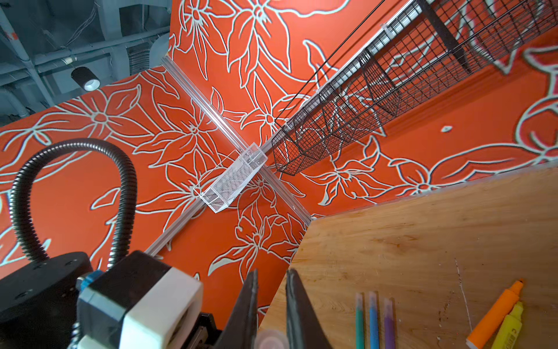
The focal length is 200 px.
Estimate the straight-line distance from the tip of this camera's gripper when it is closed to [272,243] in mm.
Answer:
784

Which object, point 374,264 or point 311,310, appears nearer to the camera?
point 311,310

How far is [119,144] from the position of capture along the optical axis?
26.12 inches

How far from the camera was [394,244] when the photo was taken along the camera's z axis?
499mm

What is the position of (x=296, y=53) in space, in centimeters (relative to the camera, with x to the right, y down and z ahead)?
(6.6, -29.9, 54.1)

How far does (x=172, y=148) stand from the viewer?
29.63 inches

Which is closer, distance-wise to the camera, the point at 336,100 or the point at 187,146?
the point at 336,100

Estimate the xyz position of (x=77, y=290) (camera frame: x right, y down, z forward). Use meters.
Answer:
(-0.134, 0.078, 0.134)

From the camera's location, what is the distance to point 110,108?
685 mm

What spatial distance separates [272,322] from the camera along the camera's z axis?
7.1 centimetres

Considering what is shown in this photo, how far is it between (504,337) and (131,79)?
1.12 metres

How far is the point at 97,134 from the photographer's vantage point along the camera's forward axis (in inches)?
25.16

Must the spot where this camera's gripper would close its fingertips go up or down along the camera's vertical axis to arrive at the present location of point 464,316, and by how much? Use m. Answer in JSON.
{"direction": "down", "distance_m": 0.171}

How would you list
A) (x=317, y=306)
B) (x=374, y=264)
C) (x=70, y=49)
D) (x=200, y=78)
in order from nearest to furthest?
(x=374, y=264) → (x=317, y=306) → (x=200, y=78) → (x=70, y=49)

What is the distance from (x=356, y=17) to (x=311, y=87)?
0.18 m

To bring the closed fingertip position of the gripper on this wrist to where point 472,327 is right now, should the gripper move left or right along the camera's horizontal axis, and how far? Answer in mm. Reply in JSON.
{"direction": "right", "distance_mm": 306}

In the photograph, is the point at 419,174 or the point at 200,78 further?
the point at 200,78

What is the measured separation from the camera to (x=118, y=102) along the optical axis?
0.70 m

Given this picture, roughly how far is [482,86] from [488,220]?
249 mm

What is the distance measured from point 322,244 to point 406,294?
341mm

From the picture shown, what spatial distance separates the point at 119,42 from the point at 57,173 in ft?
8.02

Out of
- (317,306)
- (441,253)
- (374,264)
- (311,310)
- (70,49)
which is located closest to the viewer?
(311,310)

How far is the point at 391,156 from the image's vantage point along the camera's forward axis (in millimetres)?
571

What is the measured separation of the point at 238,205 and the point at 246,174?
0.16 m

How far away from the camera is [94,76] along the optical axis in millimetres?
2033

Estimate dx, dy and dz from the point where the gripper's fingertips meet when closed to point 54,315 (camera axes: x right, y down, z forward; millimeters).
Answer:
(-136, 36, 29)

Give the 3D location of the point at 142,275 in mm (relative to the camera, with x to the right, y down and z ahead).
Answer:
(-66, 51, 100)
